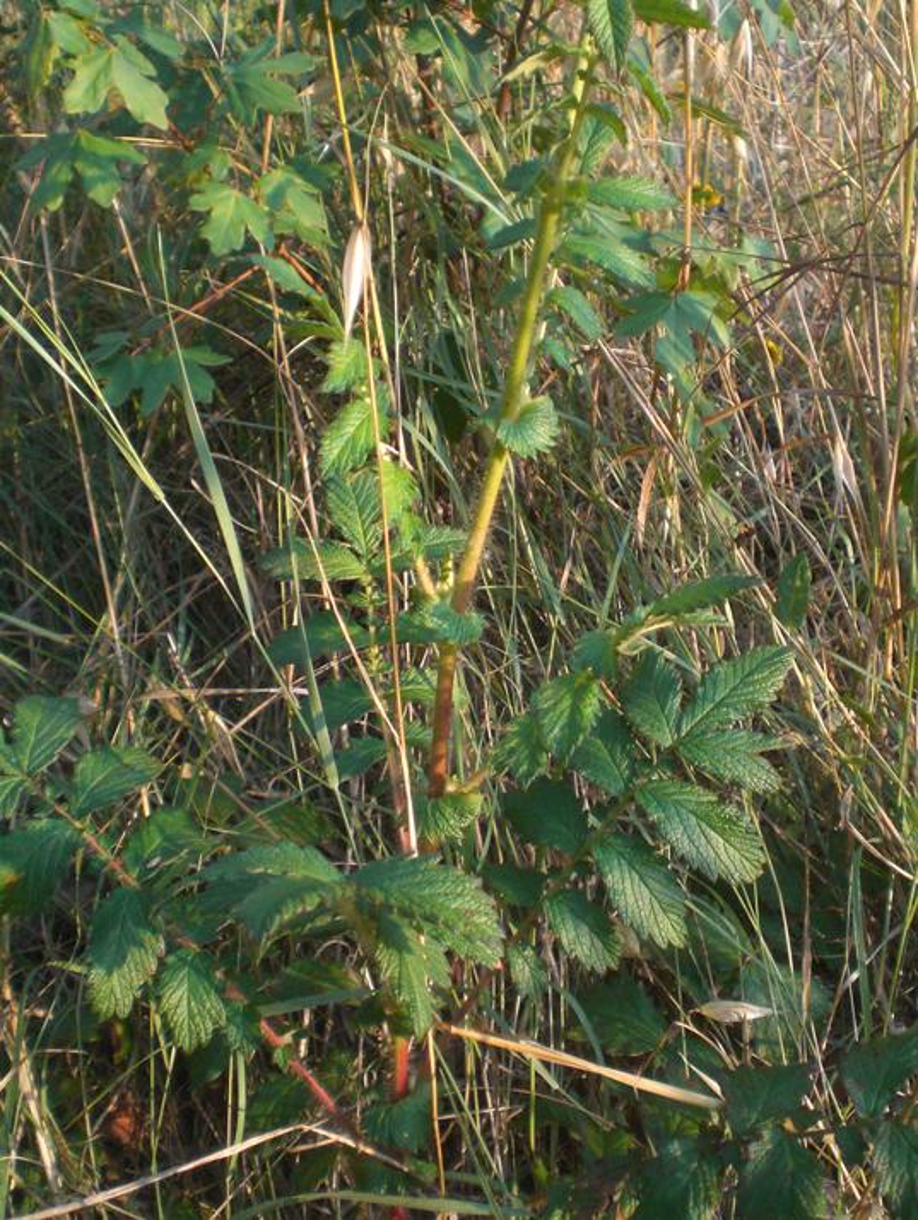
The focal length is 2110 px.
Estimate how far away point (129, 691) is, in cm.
64.9
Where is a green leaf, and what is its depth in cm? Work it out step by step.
Pixel: (438, 903)
Edges: (371, 863), (501, 942)
Apparent size = sqrt((501 - 371)**2 + (942 - 863)**2) = 152 px
Physical size ~ 3.4 cm
Depth = focal length * physical size / apparent size = 2110 * 3.4 / 152 = 47.2 cm
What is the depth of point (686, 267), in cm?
62.5
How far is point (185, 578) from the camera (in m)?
0.697
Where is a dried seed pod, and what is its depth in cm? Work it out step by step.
Pixel: (354, 274)
Edges: (346, 337), (361, 222)
Apparent size = sqrt((361 - 346)**2 + (337 - 222)**2) = 116 px
Physical size ~ 2.7 cm
Depth = focal length * physical size / apparent size = 2110 * 2.7 / 116 = 49.1 cm
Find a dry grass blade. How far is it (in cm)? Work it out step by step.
Pixel: (582, 1067)
Edges: (438, 1022), (718, 1108)
Apparent size = sqrt((718 - 438)**2 + (1108 - 1022)**2) = 293 px
Physical size ~ 7.5 cm
Depth = focal length * physical size / apparent size = 2110 * 7.5 / 293 = 54.0 cm
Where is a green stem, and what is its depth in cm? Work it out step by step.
Pixel: (505, 412)
Edges: (428, 786), (582, 43)
Apparent size = sqrt((582 - 428)**2 + (786 - 43)**2) = 759 px
Physical size ~ 18.1 cm
Depth = focal length * physical size / apparent size = 2110 * 18.1 / 759 = 50.3 cm
